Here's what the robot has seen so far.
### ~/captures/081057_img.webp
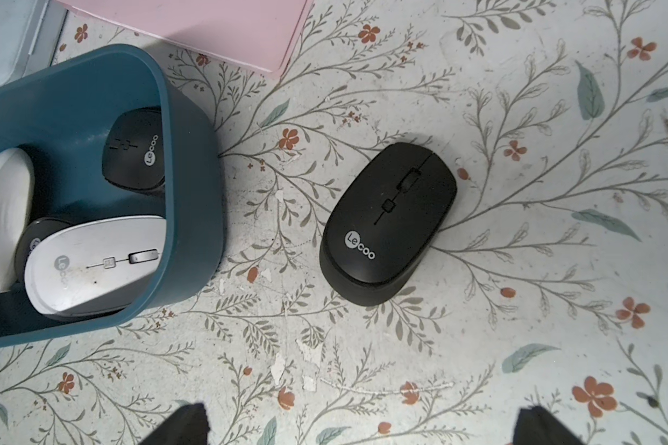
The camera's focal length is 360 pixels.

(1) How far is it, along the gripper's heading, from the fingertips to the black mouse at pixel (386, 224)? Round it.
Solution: roughly 12 centimetres
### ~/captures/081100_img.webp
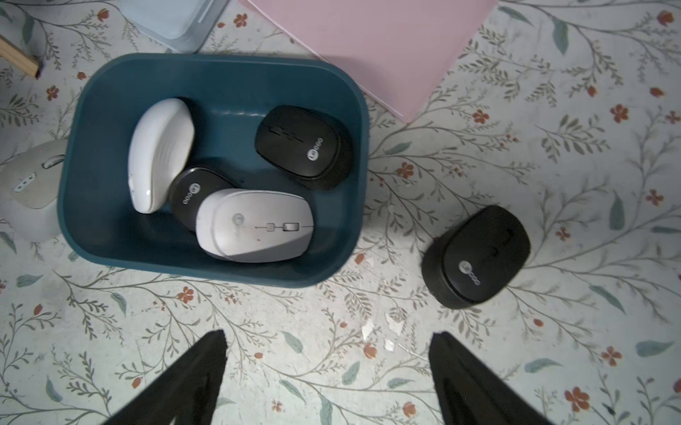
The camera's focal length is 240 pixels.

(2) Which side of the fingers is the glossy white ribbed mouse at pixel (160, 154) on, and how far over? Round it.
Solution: 15 centimetres left
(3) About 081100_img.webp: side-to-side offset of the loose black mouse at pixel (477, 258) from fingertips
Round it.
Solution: 12 centimetres right
